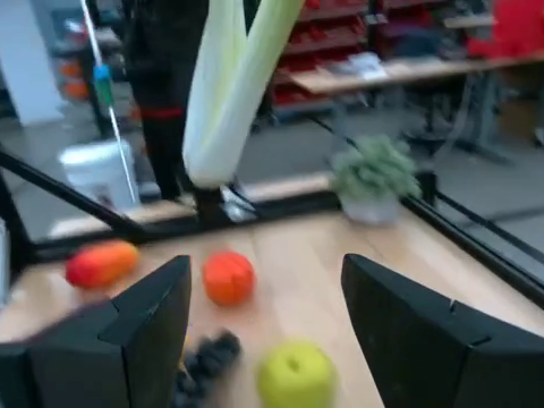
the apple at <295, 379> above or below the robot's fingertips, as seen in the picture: below
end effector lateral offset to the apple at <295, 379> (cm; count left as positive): -5
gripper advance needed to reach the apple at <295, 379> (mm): 152
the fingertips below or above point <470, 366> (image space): above
